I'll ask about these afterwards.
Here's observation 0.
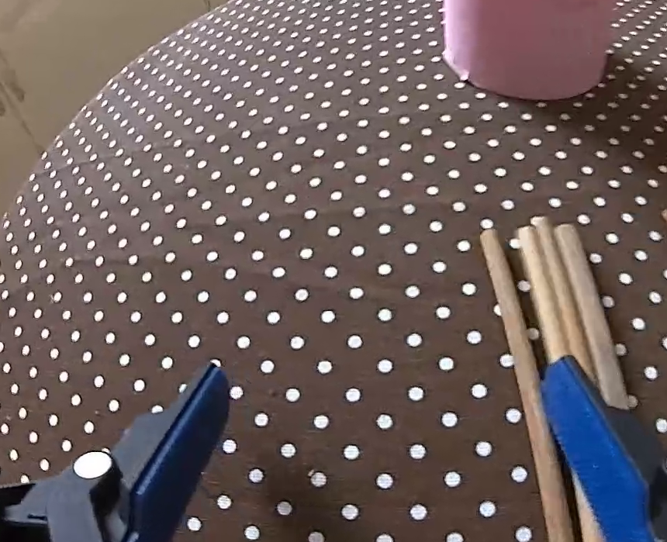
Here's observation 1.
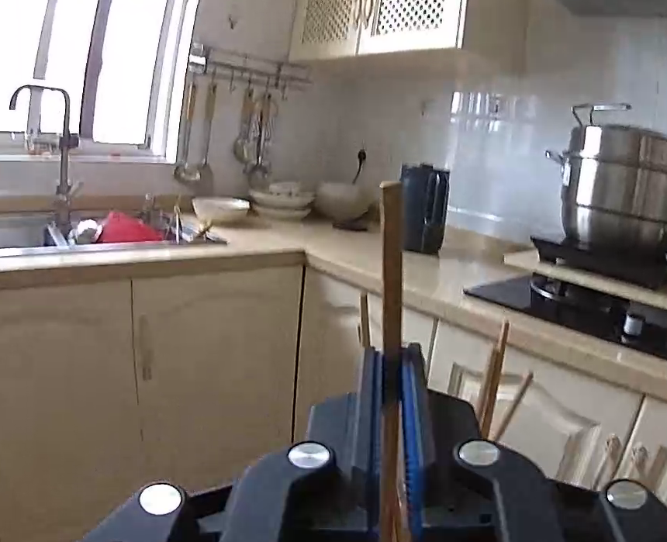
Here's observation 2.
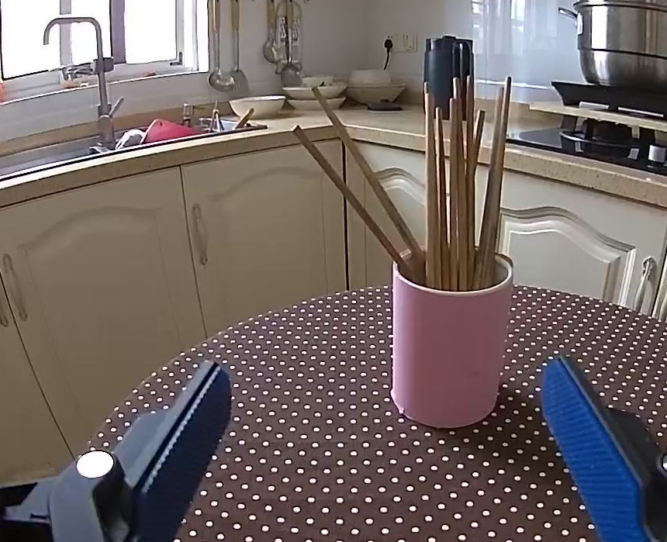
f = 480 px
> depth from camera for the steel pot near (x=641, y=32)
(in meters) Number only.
0.696
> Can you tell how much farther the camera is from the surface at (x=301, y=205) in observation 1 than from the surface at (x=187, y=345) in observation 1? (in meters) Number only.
0.562
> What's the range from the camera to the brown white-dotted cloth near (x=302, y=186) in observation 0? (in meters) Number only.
0.181
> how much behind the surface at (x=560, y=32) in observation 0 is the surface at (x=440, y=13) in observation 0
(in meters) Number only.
0.086
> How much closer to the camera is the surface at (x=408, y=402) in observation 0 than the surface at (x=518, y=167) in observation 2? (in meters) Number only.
0.683
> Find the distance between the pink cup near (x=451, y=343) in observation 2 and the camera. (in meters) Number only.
0.297
